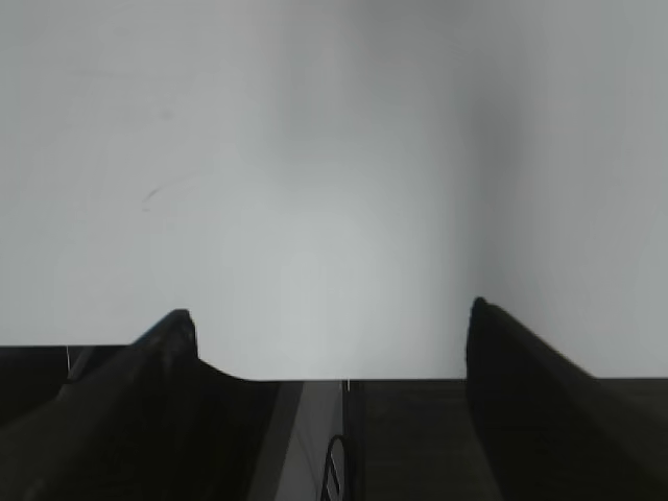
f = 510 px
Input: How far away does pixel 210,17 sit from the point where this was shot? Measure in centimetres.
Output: Approximately 28.5 cm.
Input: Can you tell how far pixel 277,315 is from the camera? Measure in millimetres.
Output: Approximately 307 mm.
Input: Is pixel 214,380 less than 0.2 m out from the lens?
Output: No.
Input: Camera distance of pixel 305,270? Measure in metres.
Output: Approximately 0.302 m.
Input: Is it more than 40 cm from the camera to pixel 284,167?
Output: No.
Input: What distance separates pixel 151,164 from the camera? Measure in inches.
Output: Approximately 11.7 in.
